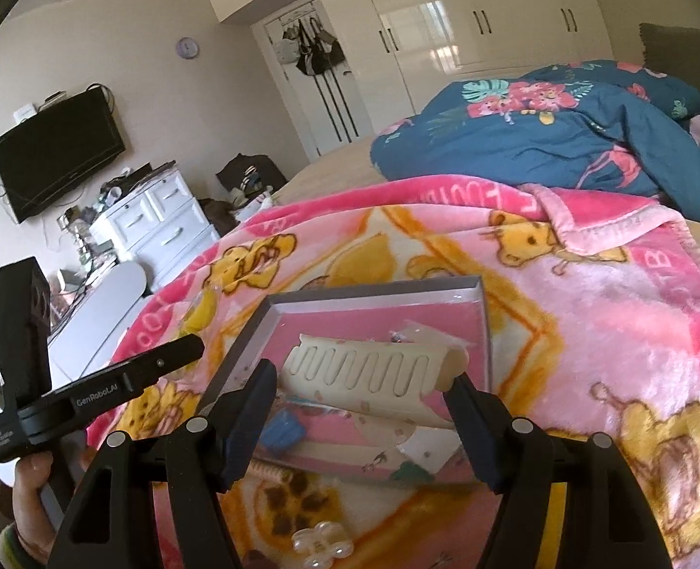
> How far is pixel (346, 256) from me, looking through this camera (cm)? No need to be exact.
The camera is 52 cm from pixel (346, 256).
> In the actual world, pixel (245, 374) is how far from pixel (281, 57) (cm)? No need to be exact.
Estimated: 341 cm.
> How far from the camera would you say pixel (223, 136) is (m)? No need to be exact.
Somewhere near 2.11 m.
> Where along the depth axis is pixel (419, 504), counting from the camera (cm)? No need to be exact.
18 cm or so.
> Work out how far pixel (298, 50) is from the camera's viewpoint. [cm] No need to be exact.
Close to 242 cm.
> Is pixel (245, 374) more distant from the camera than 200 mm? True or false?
true
